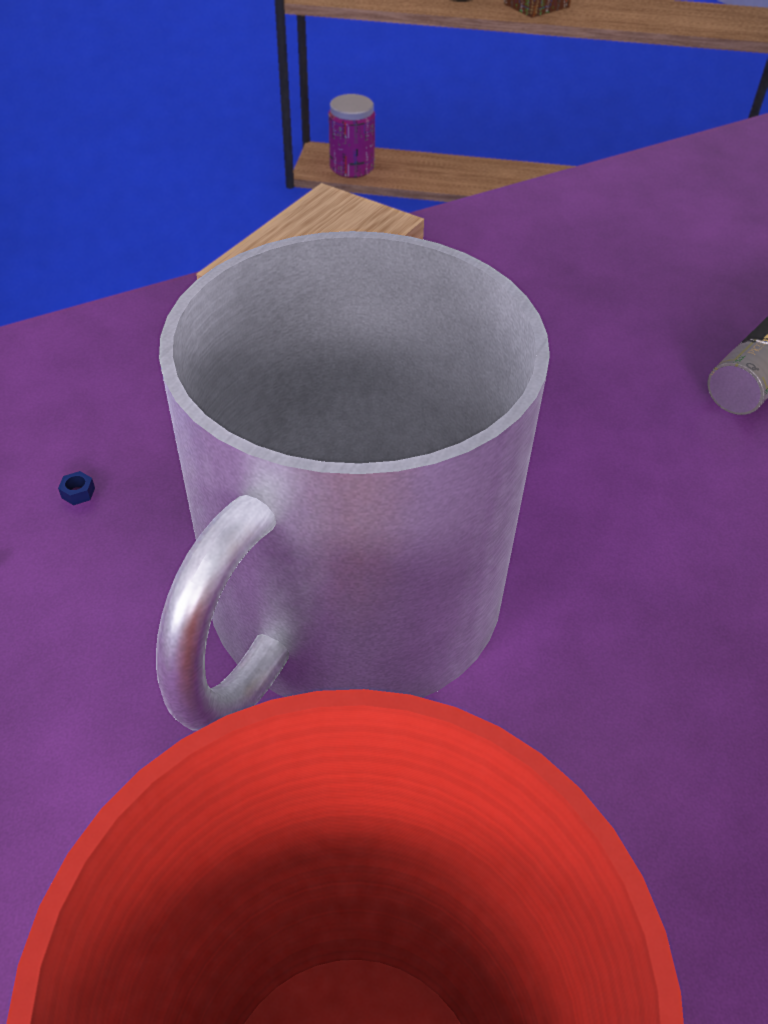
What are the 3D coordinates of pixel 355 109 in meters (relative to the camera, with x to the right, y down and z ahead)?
(-0.053, -0.748, 1.704)

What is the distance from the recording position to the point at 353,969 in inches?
7.99

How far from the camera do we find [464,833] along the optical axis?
0.16 m

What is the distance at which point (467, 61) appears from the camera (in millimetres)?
2213

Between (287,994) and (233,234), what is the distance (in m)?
1.62

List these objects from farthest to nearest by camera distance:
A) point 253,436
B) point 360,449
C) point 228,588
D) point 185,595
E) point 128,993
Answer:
point 360,449
point 253,436
point 228,588
point 185,595
point 128,993

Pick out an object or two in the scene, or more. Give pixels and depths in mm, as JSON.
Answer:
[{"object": "nut", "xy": [73, 483], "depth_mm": 302}]

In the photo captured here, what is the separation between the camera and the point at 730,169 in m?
0.46

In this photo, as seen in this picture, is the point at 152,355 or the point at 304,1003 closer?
the point at 304,1003

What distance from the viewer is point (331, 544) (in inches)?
7.78

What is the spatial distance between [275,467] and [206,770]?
6.3 centimetres

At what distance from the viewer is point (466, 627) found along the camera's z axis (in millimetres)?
240

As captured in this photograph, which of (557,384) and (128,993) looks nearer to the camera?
(128,993)

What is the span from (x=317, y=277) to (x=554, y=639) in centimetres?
12.3

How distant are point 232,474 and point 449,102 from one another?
2088mm

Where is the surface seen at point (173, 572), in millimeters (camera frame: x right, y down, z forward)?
(-65, 19, 281)

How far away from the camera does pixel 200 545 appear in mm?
184

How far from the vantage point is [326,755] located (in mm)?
155
